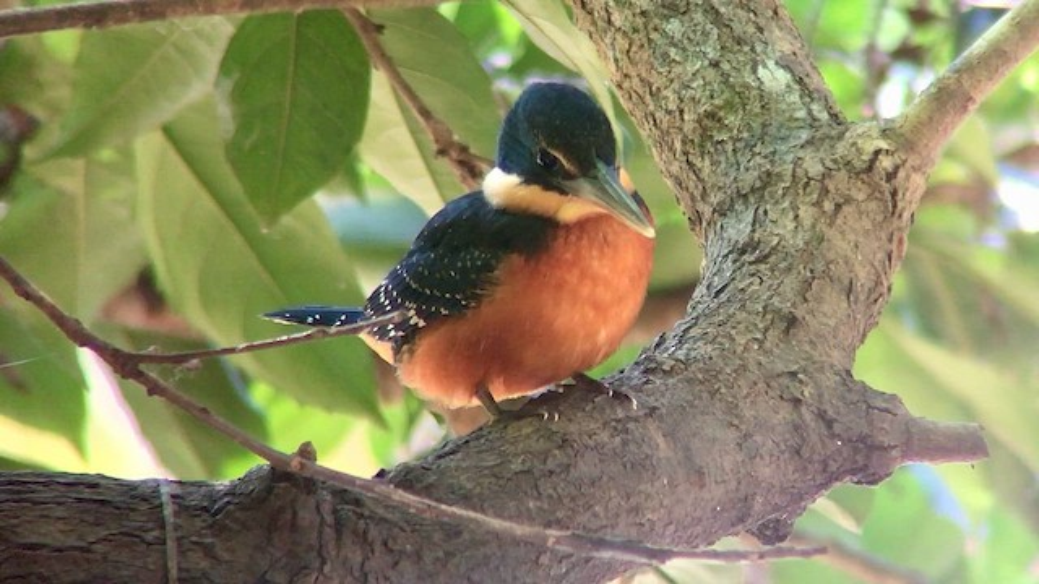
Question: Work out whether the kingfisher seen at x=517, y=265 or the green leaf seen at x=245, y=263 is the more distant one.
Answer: the green leaf

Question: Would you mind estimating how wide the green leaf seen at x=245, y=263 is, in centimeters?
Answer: 5.6 cm

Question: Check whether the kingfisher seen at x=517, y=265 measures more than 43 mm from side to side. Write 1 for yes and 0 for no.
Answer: 1

